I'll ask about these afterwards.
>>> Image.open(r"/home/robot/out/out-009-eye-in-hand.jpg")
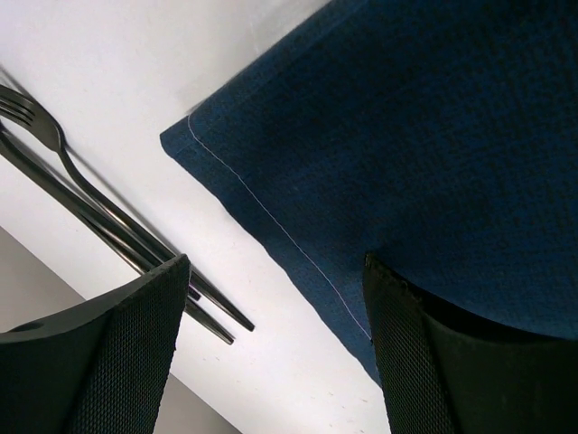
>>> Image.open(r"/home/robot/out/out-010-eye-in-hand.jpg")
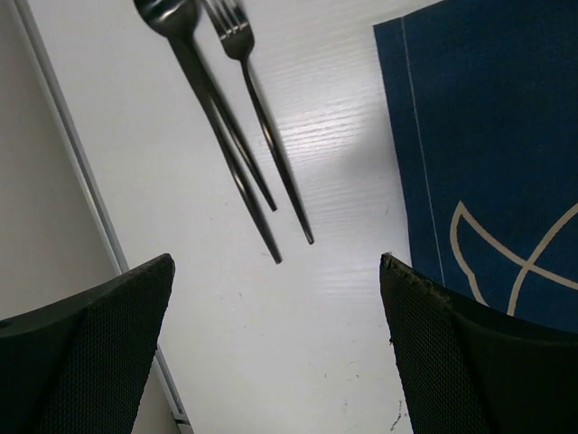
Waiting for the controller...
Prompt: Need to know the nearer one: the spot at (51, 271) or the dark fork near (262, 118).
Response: The dark fork near (262, 118) is in front.

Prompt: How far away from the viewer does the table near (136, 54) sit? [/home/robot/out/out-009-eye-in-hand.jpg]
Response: The camera is 5.1 in from the table near (136, 54).

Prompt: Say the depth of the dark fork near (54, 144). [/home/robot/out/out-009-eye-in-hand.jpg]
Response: Looks like 7.5 in.

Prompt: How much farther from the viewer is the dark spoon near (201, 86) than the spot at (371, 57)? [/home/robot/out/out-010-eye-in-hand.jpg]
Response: My estimate is 1.9 in.

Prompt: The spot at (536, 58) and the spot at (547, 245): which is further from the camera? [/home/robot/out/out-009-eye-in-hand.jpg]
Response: It's the spot at (547, 245).

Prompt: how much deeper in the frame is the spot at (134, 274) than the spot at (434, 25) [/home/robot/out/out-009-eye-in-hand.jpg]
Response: It's 7.4 in farther away.

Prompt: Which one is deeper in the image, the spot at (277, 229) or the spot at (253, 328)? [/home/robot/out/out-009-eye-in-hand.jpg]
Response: The spot at (253, 328) is the more distant one.

